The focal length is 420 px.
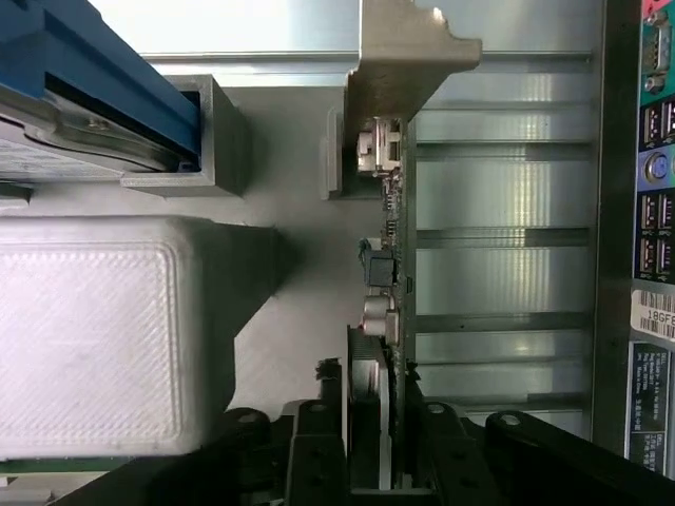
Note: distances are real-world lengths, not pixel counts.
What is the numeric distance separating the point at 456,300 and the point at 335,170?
0.09 m

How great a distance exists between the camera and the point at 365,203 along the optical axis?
0.610 feet

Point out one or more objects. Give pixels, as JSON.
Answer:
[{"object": "gpu", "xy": [387, 200]}]

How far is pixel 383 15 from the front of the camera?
0.06 meters

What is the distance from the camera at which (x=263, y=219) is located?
7.29 inches

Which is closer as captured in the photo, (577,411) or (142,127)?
(142,127)

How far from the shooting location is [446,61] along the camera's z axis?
6.5 centimetres

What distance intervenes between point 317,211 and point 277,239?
0.02 metres

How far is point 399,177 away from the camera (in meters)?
0.11

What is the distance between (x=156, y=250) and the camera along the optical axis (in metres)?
0.05

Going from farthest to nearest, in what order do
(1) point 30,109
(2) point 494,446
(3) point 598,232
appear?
(3) point 598,232, (2) point 494,446, (1) point 30,109

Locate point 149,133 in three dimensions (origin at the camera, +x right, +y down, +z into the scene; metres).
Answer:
(-0.051, -0.034, 0.112)

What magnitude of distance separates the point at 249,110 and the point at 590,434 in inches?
8.30

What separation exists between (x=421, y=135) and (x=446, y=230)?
0.147 feet

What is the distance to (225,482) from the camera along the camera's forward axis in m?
0.09

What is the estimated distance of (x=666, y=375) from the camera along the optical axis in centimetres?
18.1

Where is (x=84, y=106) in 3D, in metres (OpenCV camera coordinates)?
(-0.052, -0.031, 0.084)

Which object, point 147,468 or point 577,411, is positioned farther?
point 577,411
